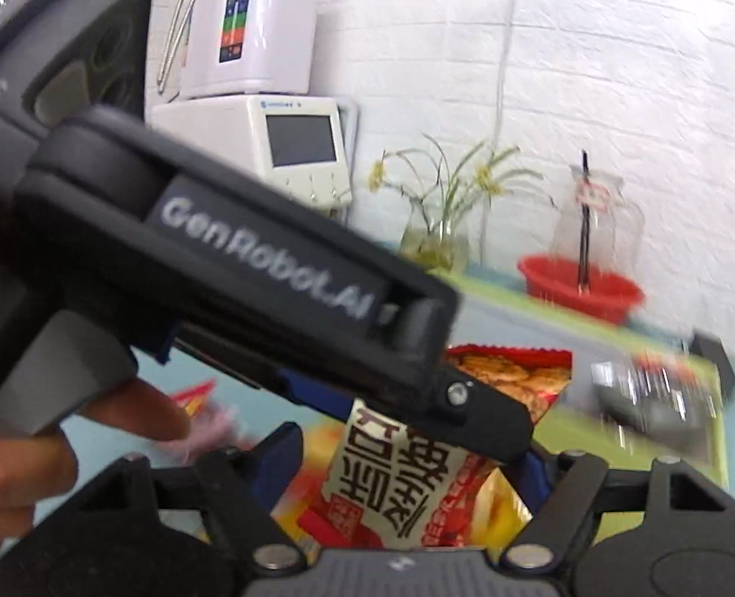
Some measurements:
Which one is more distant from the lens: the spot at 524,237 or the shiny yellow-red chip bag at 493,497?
The spot at 524,237
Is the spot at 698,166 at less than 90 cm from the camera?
Yes
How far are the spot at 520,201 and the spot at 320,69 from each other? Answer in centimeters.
52.8 cm
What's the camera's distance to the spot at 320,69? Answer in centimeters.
85.6 cm
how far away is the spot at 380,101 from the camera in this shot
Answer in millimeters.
791 mm
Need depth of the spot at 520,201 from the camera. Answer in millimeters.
680 mm
